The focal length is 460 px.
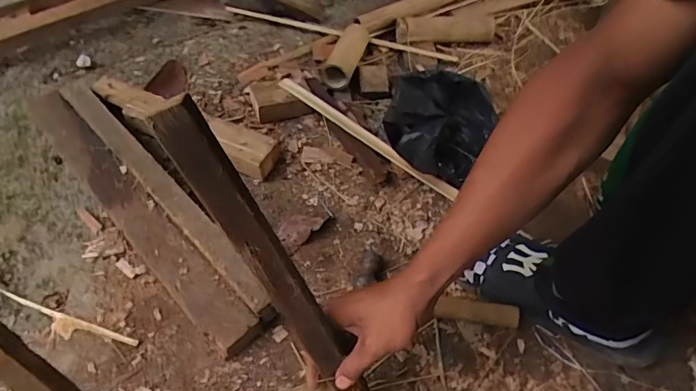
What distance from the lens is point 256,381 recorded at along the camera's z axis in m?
0.576

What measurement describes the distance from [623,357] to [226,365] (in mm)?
502

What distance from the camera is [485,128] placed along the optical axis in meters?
0.724

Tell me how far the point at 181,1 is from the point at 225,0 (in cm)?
9.6

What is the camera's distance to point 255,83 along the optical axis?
82.6 cm

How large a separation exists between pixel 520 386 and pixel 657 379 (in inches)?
6.77

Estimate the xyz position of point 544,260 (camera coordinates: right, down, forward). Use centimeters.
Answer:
(25.4, 8.5, 59.7)

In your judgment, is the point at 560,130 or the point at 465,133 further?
the point at 465,133

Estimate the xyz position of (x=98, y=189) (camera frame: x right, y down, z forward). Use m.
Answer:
(-0.372, -0.009, 0.686)

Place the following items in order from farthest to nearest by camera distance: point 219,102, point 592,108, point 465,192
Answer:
point 219,102 → point 465,192 → point 592,108

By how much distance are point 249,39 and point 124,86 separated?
0.931 feet

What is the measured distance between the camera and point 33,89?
842 mm

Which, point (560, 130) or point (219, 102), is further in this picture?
point (219, 102)

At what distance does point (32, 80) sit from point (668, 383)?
111.8cm

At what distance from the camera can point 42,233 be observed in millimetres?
686

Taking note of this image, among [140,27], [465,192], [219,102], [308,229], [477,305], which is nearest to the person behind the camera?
[465,192]

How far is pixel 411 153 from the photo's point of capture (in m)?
0.672

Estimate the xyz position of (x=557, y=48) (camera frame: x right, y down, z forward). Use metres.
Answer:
(0.442, -0.311, 0.972)

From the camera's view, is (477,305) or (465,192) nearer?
(465,192)

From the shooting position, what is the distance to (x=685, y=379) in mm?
581

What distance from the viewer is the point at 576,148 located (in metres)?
0.402

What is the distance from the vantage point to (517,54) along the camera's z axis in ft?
3.059

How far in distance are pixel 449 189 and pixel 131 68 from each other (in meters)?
0.655
